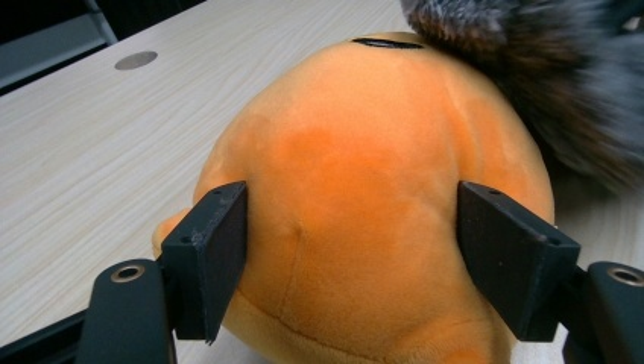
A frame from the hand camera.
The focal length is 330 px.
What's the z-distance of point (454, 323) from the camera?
7.7 cm.
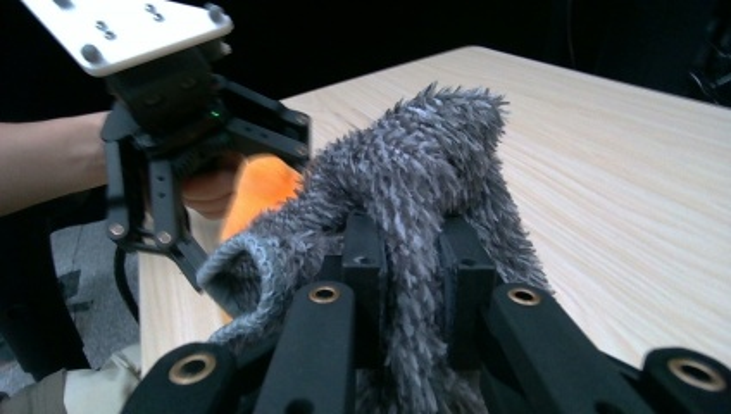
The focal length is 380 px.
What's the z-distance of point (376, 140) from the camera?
9.6 cm.
